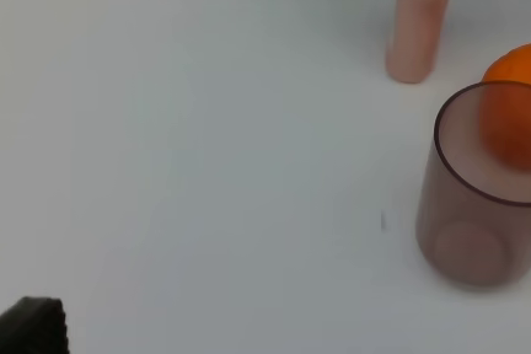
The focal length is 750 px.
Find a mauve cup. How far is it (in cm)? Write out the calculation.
Pixel: (510, 161)
Opposite edges: (486, 286), (526, 85)
Size in the image = sqrt((526 - 486)**2 + (286 - 85)**2) = 205 px
Physical size ~ 10.5 cm
Depth = focal length * physical size / size in the image = 750 * 10.5 / 205 = 38.4 cm
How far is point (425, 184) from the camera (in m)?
0.366
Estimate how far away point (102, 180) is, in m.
0.443
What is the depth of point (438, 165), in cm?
33.3
